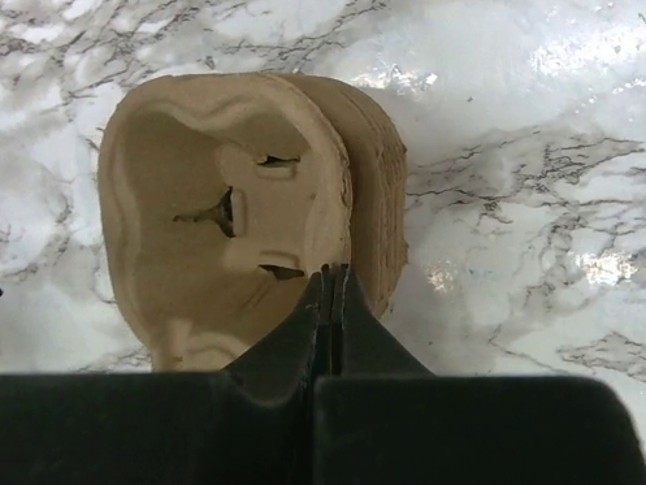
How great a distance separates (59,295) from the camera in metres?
0.339

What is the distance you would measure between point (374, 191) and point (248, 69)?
130 millimetres

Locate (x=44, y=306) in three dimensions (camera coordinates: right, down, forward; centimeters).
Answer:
(-18.1, 4.1, 34.6)

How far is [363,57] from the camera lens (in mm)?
235

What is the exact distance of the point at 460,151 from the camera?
0.752 ft

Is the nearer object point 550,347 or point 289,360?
point 289,360

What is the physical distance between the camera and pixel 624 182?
208 mm

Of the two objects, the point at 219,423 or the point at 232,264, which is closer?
the point at 219,423

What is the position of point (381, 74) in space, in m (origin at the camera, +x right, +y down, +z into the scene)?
(0.027, -0.078, 0.234)

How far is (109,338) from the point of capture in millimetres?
332

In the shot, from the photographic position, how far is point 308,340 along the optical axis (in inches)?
3.77

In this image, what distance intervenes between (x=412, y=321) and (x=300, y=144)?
0.114 m

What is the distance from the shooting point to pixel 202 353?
0.639 feet

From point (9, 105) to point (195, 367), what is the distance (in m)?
0.227

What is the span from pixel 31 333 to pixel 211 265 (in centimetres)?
20.7

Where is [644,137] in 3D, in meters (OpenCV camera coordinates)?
(0.134, -0.044, 0.201)

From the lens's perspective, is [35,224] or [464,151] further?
[35,224]

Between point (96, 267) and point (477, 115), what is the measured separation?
0.790 feet

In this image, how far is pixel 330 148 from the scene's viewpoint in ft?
0.484

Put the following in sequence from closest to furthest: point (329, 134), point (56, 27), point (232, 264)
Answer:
1. point (329, 134)
2. point (232, 264)
3. point (56, 27)

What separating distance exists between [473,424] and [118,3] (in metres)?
0.304

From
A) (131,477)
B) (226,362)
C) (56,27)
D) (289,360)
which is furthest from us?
(56,27)

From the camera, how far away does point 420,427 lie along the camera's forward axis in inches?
1.27
